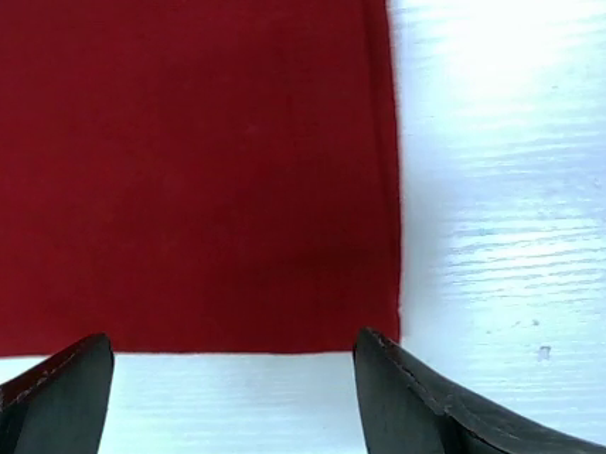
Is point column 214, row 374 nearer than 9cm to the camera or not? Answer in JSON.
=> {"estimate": false}
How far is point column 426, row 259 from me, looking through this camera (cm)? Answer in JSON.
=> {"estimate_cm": 18.0}
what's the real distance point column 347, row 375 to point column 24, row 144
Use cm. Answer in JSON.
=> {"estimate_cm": 13.6}
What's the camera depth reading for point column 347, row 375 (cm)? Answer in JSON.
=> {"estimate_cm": 19.4}
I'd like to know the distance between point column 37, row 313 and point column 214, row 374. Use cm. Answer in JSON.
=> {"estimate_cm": 7.1}
